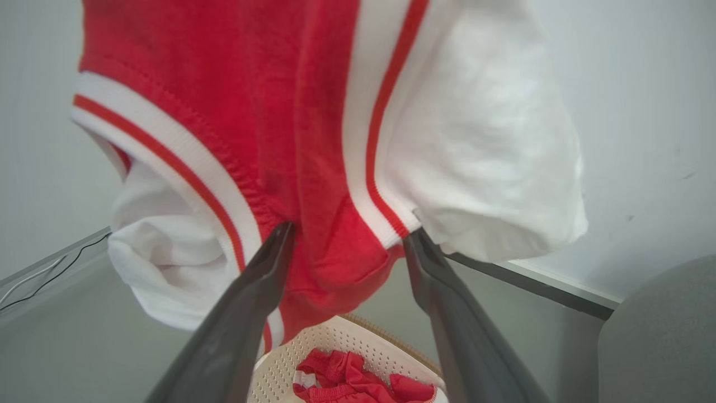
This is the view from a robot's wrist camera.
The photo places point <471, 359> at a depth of 6 centimetres.
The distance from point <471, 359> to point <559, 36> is 50 centimetres.
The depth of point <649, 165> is 38 centimetres.
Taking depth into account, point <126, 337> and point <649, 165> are 98 centimetres apart.
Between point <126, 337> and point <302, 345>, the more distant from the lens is point <126, 337>.
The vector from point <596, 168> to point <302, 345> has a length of 56 centimetres.
